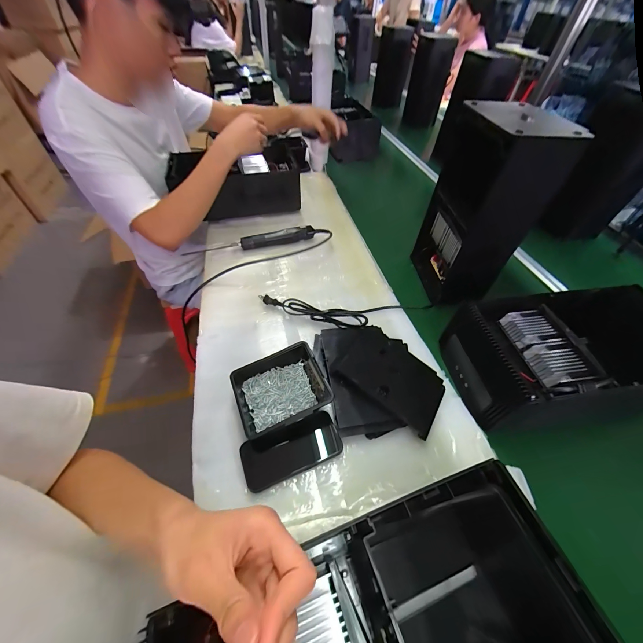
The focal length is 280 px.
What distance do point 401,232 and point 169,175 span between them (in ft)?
3.75

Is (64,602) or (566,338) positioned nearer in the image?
(64,602)

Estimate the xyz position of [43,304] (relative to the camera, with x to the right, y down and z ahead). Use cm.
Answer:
(-173.9, -10.7, 175.0)

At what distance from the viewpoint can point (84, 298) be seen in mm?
1711

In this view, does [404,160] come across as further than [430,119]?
No

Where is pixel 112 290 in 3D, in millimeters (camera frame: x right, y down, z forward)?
(-1235, -181, 1650)

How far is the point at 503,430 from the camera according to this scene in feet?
1.58

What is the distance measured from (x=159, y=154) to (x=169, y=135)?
6.4cm

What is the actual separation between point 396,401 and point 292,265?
425 mm

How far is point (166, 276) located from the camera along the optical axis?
0.94 meters

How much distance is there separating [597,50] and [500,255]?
122.2 cm

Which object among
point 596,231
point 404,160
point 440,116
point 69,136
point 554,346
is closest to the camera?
point 554,346

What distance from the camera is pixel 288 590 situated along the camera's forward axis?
160 mm

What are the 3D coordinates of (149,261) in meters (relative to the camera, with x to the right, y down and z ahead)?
(-0.551, -0.191, 0.895)

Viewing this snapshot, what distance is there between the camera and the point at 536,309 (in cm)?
51.8

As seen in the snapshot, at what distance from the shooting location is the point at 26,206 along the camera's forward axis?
1.81 m

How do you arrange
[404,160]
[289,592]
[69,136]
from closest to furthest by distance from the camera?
[289,592], [69,136], [404,160]

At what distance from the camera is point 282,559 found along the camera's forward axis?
0.17m

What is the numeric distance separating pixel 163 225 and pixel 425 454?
0.70 metres

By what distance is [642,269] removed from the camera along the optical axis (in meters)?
0.86

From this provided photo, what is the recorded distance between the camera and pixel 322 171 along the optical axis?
1.11m

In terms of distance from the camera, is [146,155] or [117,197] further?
[146,155]

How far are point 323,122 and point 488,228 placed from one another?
21.47 inches
